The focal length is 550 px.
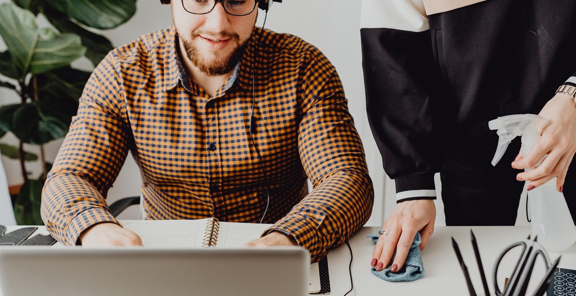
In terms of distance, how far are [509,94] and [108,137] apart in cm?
92

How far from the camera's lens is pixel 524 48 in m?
1.16

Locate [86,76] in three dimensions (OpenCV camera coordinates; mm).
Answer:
(-766, -269, 2092)

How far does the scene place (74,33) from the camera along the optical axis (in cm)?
204

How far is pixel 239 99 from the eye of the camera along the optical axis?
4.39 ft

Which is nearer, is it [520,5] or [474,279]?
[474,279]

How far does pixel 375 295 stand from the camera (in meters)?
0.93

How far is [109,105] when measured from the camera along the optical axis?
52.3 inches

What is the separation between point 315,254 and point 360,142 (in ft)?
1.27

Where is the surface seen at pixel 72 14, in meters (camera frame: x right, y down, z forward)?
(-0.78, -0.48, 1.99)

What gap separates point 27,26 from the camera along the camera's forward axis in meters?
1.90

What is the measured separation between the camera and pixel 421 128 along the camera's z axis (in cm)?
122

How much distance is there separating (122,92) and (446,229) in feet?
2.67

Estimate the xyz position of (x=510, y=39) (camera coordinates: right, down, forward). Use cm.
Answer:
(48, -23, 117)

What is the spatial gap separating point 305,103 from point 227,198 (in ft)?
1.01

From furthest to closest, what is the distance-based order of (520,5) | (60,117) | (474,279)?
(60,117), (520,5), (474,279)

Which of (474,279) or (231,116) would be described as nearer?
(474,279)

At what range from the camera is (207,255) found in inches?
24.8

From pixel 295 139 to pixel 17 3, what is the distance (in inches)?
49.6

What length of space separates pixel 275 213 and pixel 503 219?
57 cm

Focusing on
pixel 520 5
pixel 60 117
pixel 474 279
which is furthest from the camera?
pixel 60 117

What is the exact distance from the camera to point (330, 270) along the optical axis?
3.32 ft

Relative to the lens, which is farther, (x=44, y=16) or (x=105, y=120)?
(x=44, y=16)
